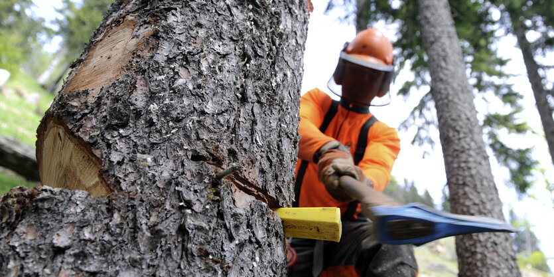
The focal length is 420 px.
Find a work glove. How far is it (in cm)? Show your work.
Position in the image: (337, 169)
Opposite edges: (330, 142), (346, 201)
Apparent size = √((346 - 330)² + (201 - 142)²) = 61 px
True size ≈ 18.7 cm
Depth = focal length × true size / apparent size = 420 × 18.7 / 61 = 128.8 cm
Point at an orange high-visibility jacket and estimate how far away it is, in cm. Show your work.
Position in the image: (346, 136)
Opposite edges: (310, 91), (359, 210)
Apparent size = √((359 - 310)² + (210 - 91)²) = 129 px
True size ≈ 46.8 cm
Depth = focal length × true size / apparent size = 420 × 46.8 / 129 = 152.4 cm
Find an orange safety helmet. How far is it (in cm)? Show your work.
Position in the image: (367, 58)
Opposite edges: (329, 80), (391, 44)
Apparent size = √((391 - 329)² + (80 - 44)²) = 72 px
True size ≈ 30.3 cm
Depth = focal length × true size / apparent size = 420 × 30.3 / 72 = 176.8 cm
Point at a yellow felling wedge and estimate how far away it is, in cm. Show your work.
Position in the image: (311, 222)
Opposite edges: (273, 210), (342, 226)
Apparent size = √((342 - 273)² + (226 - 210)²) = 71 px
True size ≈ 14.6 cm
Depth = focal length × true size / apparent size = 420 × 14.6 / 71 = 86.4 cm
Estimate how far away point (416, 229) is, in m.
0.919
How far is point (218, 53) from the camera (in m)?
0.931
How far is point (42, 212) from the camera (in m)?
0.711
